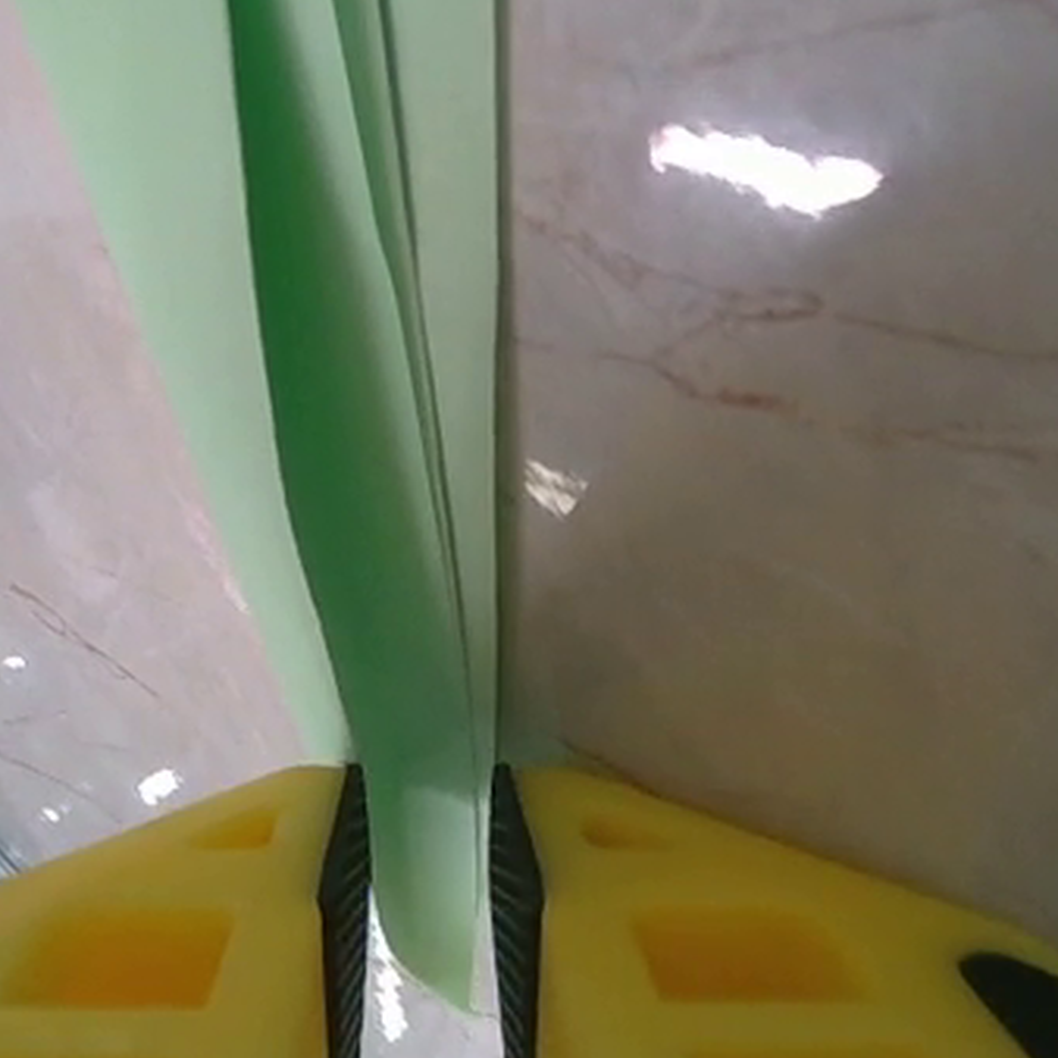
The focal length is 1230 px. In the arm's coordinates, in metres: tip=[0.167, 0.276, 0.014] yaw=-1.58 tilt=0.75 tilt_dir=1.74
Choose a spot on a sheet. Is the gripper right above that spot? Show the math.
Sheet: at (330, 236)
Spot straight below the gripper: (472, 784)
Error right in the picture ~ -0.012 m
Error up in the picture ~ 0.043 m
Picture right, in the arm's axes = (cos(yaw), sin(yaw)) = (cos(-1.58), sin(-1.58)) = (-0.009, -1.000)
Picture up, in the arm's axes = (-sin(yaw), cos(yaw)) = (1.000, -0.009)
Move = error right * picture right + error up * picture up = -0.012 * (-0.009, -1.000) + 0.043 * (1.000, -0.009) = (0.043, 0.012) m
Goal = tip + move = (0.167, 0.276) + (0.043, 0.012) = (0.210, 0.288) m
Distance to move = sqrt(0.043**2 + 0.012**2) = 0.045 m
Lined up (within 0.02 m)? 0.045 >= 0.02, so no
